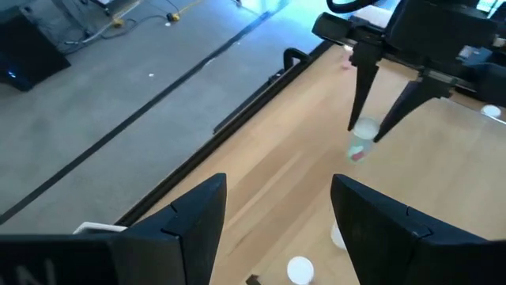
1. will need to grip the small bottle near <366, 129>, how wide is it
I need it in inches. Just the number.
1.0
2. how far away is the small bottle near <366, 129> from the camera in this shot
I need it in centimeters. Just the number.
26.7
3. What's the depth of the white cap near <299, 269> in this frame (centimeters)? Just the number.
25.5
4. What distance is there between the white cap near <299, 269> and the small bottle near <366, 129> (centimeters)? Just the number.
15.9
